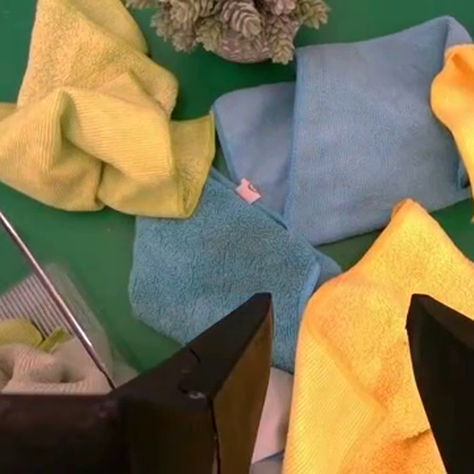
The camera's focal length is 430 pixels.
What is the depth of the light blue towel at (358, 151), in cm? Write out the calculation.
True size ~ 15.4 cm
Opposite edges: (335, 44), (375, 228)
Size in the image = sqrt((375 - 335)**2 + (228 - 44)**2) = 188 px
Distance from the camera = focal length * true size / size in the image = 430 * 15.4 / 188 = 35.2 cm
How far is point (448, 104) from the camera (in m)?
0.327
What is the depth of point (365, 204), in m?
0.330
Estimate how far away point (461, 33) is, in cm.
36.1
